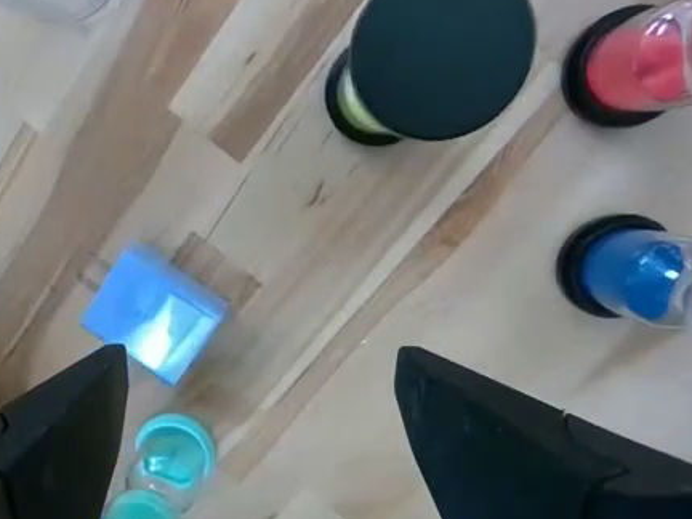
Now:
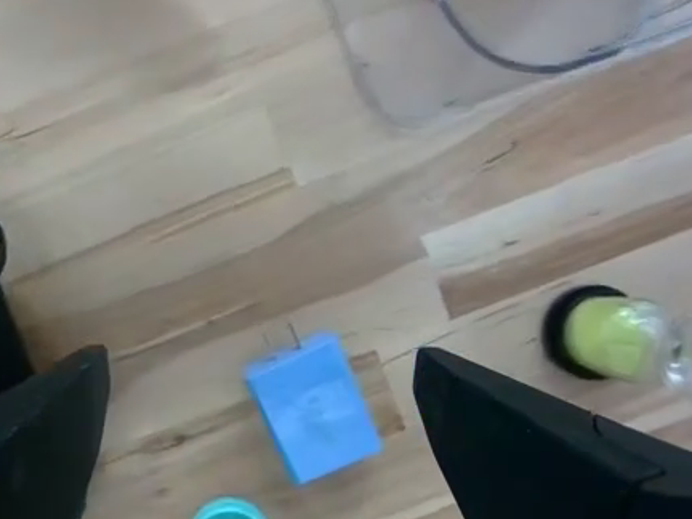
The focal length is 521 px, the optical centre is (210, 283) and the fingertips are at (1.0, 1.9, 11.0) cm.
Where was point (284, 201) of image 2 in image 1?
[36, 156]
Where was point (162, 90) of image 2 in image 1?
out of view
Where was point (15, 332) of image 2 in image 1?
out of view
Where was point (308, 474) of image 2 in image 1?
[176, 376]
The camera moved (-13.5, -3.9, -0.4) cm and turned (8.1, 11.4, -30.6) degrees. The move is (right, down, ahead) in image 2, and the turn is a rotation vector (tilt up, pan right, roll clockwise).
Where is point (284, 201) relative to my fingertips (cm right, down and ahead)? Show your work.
Match in image 1: (36, 156)
Lens distortion: small
Without the rotation = (36, 156) rotated by (-8.1, -11.4, 30.6) degrees = (2, 122)
Disparity in x = 2 − 284 = -282 px
Pixels from centre = 2 − 210 = -208 px
Depth = (focal length × move right − pixels from centre × move ahead) / disparity = (521 × (-13.5) − (-208) × (-0.4)) / (-282) = (-7033.5 − 83.2) / (-282) = -7116.7 / (-282) = 25.2 cm
Right of the camera = (x − centre x) × depth / focal length = (284 − 210) × 25.2 / 521 = 3.6 cm
Down from the camera = (y − centre y) × depth / focal length = (201 − 283) × 25.2 / 521 = -4.0 cm
From the fingertips = (right, down, depth) − fingertips = (3.6, -4.0, 25.2) − (1.0, 1.9, 11.0) = (2.6, -5.9, 14.2) cm
Between the fingers? no
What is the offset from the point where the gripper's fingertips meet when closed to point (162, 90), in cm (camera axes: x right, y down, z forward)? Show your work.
Match in image 1: out of view, so can't triangulate
Depth by eye ≈ 25.5 cm
Right of the camera = (x − centre x) × depth / focal length = (162 − 210) × 25.5 / 521 = -2.3 cm
Down from the camera = (y − centre y) × depth / focal length = (90 − 283) × 25.5 / 521 = -9.4 cm
From the fingertips = (right, down, depth) − fingertips = (-2.3, -9.4, 25.5) − (1.0, 1.9, 11.0) = (-3.3, -11.3, 14.5) cm
Between the fingers? no
